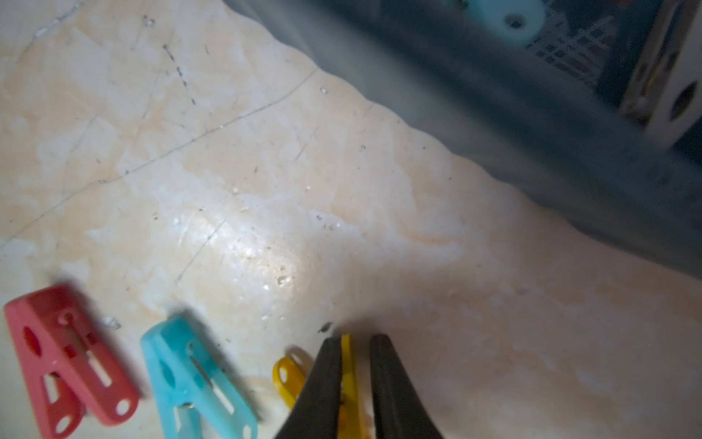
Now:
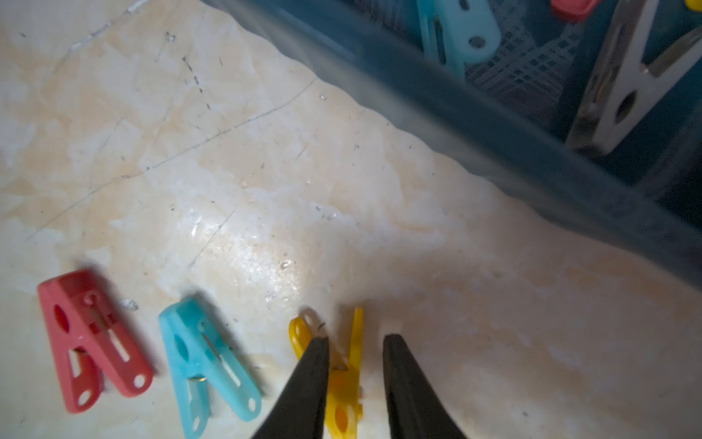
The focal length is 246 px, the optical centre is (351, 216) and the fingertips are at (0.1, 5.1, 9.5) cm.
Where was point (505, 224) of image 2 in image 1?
[530, 236]
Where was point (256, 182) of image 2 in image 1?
[248, 188]
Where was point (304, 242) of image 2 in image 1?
[304, 255]
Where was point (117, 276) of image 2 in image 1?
[96, 291]
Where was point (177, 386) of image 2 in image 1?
[163, 414]
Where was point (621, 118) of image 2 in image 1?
[676, 114]
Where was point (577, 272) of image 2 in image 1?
[610, 289]
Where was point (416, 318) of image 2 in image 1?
[429, 339]
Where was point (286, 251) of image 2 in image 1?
[283, 265]
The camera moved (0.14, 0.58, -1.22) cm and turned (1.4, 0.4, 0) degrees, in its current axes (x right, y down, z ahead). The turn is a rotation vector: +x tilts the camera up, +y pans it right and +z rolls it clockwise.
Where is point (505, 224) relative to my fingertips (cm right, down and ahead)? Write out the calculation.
Same point in image 1: (530, 236)
Lens distortion: small
Without the rotation = (530, 236) rotated by (-1.4, -0.4, 0) degrees = (528, 242)
Shift in x = 528 - 505 = 23 px
Pixels from centre = 528 - 351 = 177 px
Depth = (focal length × move right - pixels from centre × move ahead) / shift = (246 × 0.14 - 177 × (-1.22)) / 23 = (34.44 - (-215.94)) / 23 = 250.38 / 23 = 10.9 cm
Right of the camera = (x - centre x) × depth / focal length = (505 - 351) × 10.9 / 246 = 6.8 cm
Down from the camera = (y - centre y) × depth / focal length = (224 - 216) × 10.9 / 246 = 0.4 cm
From the fingertips = (right, down, depth) - fingertips = (6.8, 0.4, 10.9) - (0.1, 5.1, 9.5) = (6.7, -4.7, 1.4) cm
Is that point where the fingertips would close? no
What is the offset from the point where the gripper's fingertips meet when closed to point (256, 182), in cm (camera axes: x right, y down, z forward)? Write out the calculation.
Same point in image 1: (248, 188)
Lens distortion: small
Without the rotation = (248, 188) rotated by (-1.4, -0.4, 0) degrees = (246, 194)
Shift in y = 194 - 182 = 12 px
Pixels from centre = 194 - 216 = -22 px
Depth = (focal length × move down - pixels from centre × move ahead) / shift = (246 × 0.58 - (-22) × (-1.22)) / 12 = (142.68 - 26.84) / 12 = 115.84 / 12 = 9.7 cm
Right of the camera = (x - centre x) × depth / focal length = (256 - 351) × 9.7 / 246 = -3.7 cm
Down from the camera = (y - centre y) × depth / focal length = (182 - 216) × 9.7 / 246 = -1.3 cm
From the fingertips = (right, down, depth) - fingertips = (-3.7, -1.3, 9.7) - (0.1, 5.1, 9.5) = (-3.8, -6.4, 0.2) cm
Is that point where the fingertips would close? no
